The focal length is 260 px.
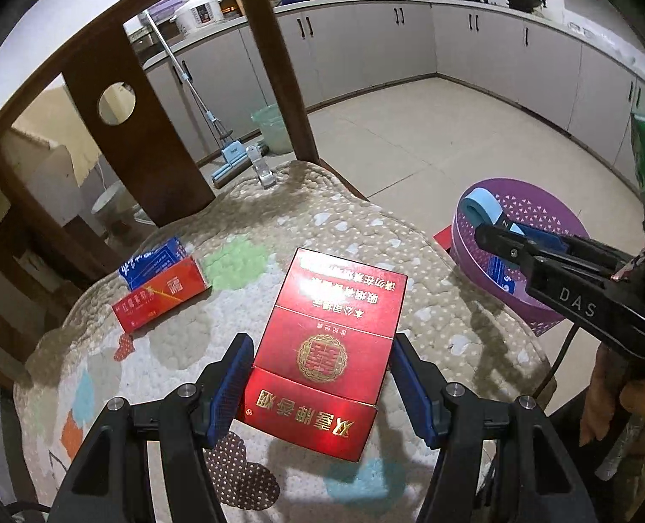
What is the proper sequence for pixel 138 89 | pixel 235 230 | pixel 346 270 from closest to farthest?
1. pixel 346 270
2. pixel 138 89
3. pixel 235 230

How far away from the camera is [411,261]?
0.752 ft

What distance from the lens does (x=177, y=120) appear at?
3.664 feet

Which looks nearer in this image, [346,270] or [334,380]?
[334,380]

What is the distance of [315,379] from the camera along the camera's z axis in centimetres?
9.9

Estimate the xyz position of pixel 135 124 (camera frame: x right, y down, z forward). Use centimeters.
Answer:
(-21.0, -15.8, 20.9)

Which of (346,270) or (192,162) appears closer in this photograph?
(346,270)

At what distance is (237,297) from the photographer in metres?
0.26

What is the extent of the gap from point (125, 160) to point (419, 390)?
1.142ft

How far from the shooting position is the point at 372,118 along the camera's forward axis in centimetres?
131.9

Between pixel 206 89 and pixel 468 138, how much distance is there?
4.557ft

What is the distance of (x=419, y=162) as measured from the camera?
1.01m

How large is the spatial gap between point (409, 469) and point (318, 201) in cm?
28.5

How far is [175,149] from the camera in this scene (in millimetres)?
255

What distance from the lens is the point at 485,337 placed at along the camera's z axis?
17.2cm

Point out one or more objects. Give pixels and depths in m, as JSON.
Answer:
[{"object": "red cigarette pack", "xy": [328, 349], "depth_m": 0.105}]

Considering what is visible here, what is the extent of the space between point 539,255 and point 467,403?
0.302 ft

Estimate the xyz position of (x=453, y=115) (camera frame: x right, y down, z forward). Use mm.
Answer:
(773, -869, 1232)
